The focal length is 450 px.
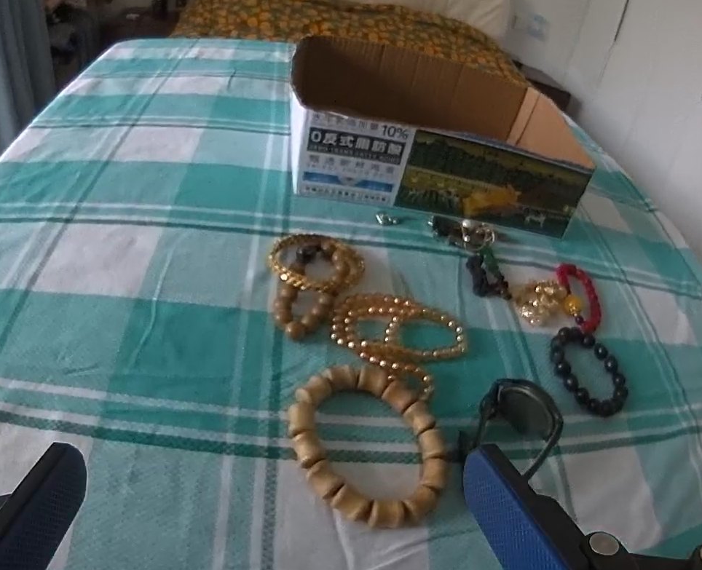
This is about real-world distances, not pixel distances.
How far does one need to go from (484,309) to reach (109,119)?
17.10 inches

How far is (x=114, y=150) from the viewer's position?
15.17 inches

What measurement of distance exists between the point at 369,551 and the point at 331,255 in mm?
202

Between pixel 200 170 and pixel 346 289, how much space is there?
0.186 m

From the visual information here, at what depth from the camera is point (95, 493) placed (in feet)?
0.560

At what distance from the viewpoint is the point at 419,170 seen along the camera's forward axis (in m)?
0.369

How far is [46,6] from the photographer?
143.2 cm

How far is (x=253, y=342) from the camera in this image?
259mm

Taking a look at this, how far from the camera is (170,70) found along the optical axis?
56.8 centimetres

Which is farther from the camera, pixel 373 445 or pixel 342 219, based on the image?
pixel 342 219

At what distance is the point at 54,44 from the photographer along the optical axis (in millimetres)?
1553

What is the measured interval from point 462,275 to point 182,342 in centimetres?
21.7

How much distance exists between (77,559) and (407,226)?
33.6 centimetres

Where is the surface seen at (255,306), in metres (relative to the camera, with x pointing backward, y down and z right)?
(-0.280, 0.013, -0.060)

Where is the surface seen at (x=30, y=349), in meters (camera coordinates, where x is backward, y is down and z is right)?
(-0.215, 0.036, -0.188)

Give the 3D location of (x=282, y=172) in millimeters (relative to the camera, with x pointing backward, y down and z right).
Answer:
(-404, -105, -61)

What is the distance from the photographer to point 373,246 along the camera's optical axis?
350 millimetres

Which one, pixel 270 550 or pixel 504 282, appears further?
pixel 504 282

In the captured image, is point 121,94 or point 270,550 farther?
point 121,94

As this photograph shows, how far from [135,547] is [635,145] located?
2.790 metres

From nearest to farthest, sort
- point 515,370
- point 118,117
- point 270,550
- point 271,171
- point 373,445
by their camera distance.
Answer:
point 270,550 < point 373,445 < point 515,370 < point 271,171 < point 118,117

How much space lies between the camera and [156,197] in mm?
341

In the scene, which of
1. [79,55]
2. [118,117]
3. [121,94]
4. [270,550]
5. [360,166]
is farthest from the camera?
[79,55]
